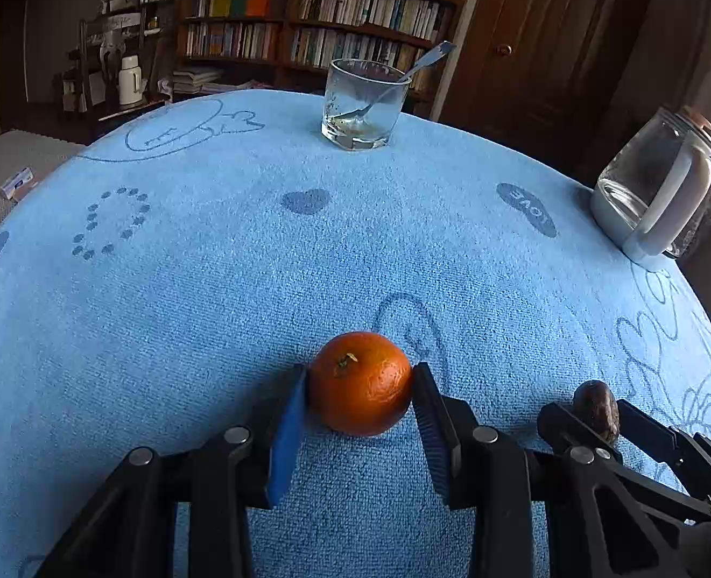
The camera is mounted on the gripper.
How far does the spoon at <432, 58> sit from the orange at <360, 383> in metres? A rough figure will do. Format: JSON

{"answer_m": 0.24}

Quick one: depth of the spoon at <432, 58> in metres? A rough figure will do. Format: JSON

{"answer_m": 0.21}

What's the depth of the mangosteen at <597, 409> in this frame in metres? A rough figure will do. Format: JSON

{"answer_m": 0.12}

What is the distance between the camera and the spot at pixel <519, 182> in metres? A rough figure will do. Format: JSON

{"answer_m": 0.32}

Could you work out the distance between the blue tablecloth at <203, 282> and the mangosteen at <597, 409> in metres? A rough figure will do. Format: JSON

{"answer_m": 0.20}

Say the depth of the orange at <360, 383>. Report lengths in metres. A rough figure will do. Format: JSON

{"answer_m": 0.11}

Give me the depth of the blue tablecloth at <203, 282>. Report lengths in metres. A rough figure will do. Format: JSON

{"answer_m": 0.15}

